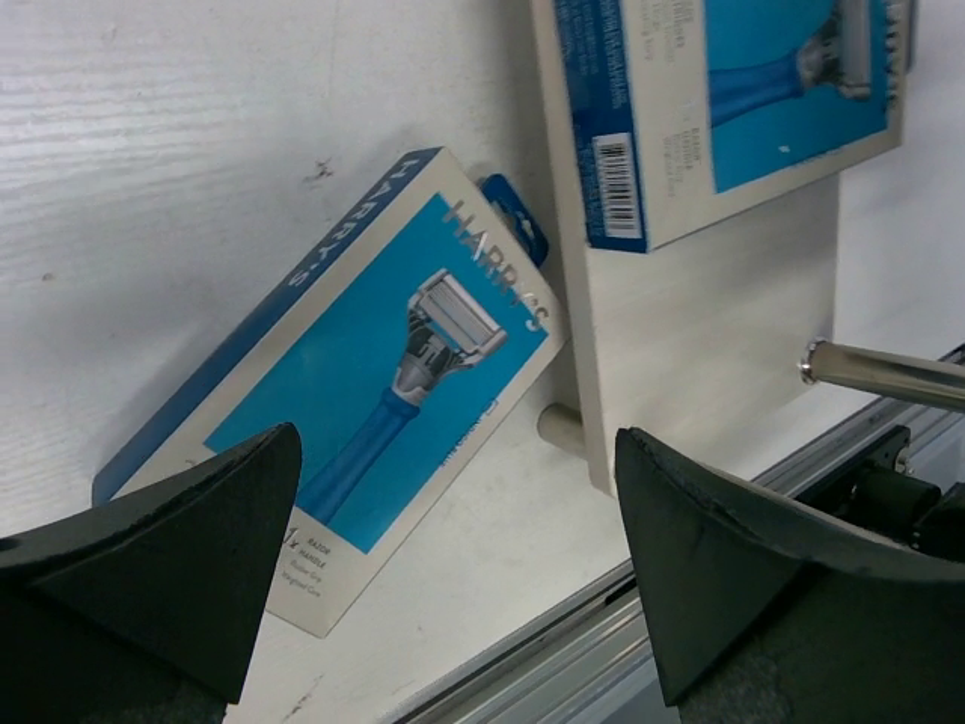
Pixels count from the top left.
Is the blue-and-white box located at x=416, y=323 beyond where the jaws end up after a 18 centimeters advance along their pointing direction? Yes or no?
No.
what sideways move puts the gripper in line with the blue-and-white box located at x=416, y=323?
Lining my fingers up with the blue-and-white box located at x=416, y=323 takes a sideways move of 2.3 centimeters left.
